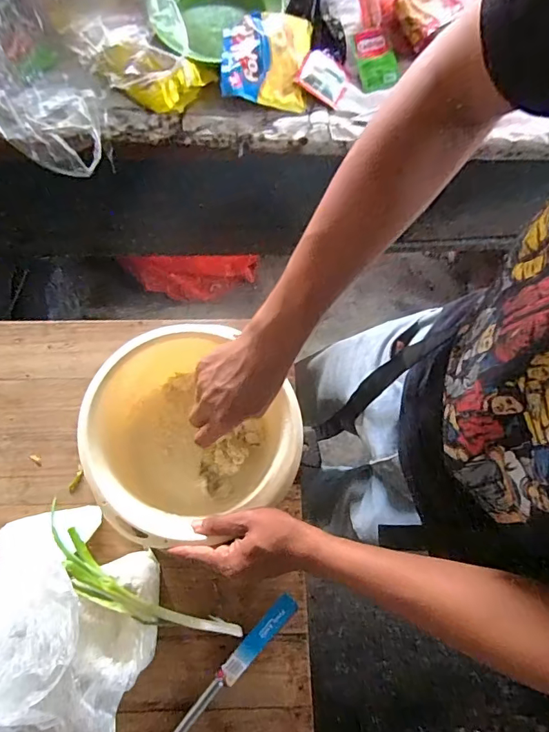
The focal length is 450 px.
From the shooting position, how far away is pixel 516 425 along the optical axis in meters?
0.31

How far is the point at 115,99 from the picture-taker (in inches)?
29.95

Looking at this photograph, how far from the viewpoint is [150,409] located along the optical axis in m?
0.57

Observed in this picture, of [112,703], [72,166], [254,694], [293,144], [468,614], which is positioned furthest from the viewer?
[293,144]

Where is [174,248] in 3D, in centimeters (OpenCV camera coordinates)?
(-28.4, -29.5, 126.5)

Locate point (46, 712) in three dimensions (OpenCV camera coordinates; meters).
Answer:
(-0.203, 0.309, 0.323)

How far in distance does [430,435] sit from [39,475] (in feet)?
1.60

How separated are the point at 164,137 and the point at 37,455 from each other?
53.3cm

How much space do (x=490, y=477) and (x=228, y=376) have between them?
247 mm

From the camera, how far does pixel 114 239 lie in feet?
3.88

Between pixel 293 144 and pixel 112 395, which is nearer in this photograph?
pixel 112 395

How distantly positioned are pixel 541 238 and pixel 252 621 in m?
0.48

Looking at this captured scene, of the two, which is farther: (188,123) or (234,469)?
(188,123)

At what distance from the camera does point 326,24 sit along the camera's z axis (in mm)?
863

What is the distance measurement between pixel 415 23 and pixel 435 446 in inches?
27.74

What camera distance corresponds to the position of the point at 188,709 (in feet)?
1.52

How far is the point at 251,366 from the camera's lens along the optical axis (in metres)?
0.45

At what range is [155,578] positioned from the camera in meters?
0.49

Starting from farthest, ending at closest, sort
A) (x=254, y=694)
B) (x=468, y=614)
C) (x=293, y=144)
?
(x=293, y=144)
(x=254, y=694)
(x=468, y=614)

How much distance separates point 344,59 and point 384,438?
655mm

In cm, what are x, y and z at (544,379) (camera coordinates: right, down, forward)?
(15.3, 1.4, 28.4)

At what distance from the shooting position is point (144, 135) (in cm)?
76.4

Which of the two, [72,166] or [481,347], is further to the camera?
[72,166]
